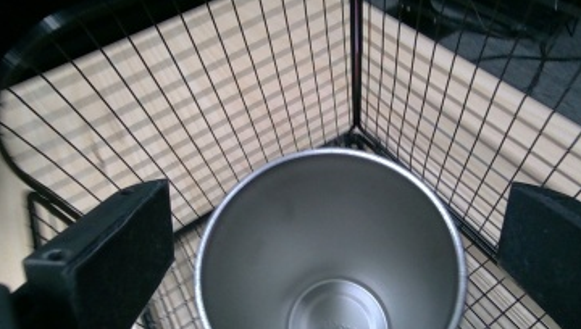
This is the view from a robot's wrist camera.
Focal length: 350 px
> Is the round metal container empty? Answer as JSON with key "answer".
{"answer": "yes"}
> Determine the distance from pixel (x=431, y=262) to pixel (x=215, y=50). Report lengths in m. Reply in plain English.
Close to 0.351 m.
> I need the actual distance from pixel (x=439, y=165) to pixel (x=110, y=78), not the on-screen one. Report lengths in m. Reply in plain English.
Just about 0.357 m.
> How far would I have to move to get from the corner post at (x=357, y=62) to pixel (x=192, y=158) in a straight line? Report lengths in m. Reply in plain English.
Roughly 0.163 m in a straight line.
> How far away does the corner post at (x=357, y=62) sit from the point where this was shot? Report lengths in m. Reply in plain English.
Somewhere near 0.239 m.
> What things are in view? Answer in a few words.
Metal bowl or cup, black wire basket, black gripper fingers, light wood surface
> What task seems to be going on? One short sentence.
The gripper seems to be placing a metal container into a wire basket or taking it out.
